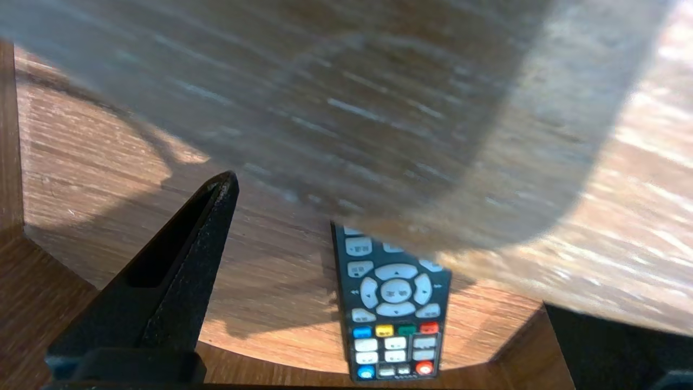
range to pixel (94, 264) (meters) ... 0.165
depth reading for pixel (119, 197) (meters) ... 0.148
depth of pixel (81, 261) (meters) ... 0.165
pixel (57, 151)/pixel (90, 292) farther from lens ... pixel (90, 292)
